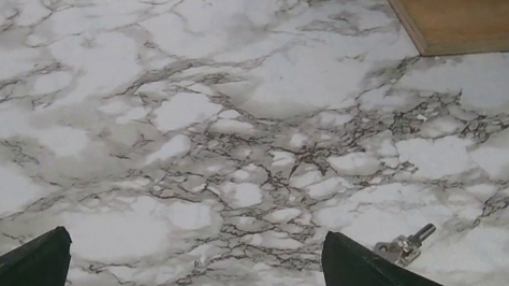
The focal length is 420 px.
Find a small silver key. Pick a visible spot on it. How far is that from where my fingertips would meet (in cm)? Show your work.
Where the fingertips would meet: at (195, 244), depth ≈ 14.9 cm
Small silver key: at (400, 251), depth ≈ 28.0 cm
Forward = object depth - fingertip depth = 28.0 - 14.9 = 13.1 cm
Right of the fingertips ≈ 13.1 cm
Down from the fingertips ≈ 2.1 cm
Total distance = √(forward² + right² + down²) = √(13.1² + 13.1² + 2.1²) = 18.6 cm
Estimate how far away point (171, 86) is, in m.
0.376
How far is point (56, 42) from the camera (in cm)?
41.0
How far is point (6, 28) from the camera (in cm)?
42.3
